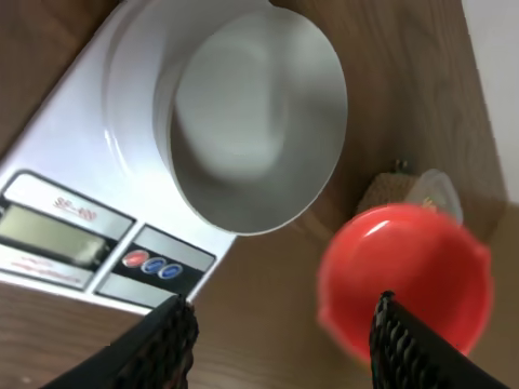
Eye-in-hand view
Prompt: The white scale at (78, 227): left or right of the hand? Answer in JSON.
Response: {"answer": "left"}

Prompt: Ignoring left-right and up-down, how far ahead of the fingers along the approach axis is the white scale? I need it in cm. Answer in JSON.
Response: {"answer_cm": 10}

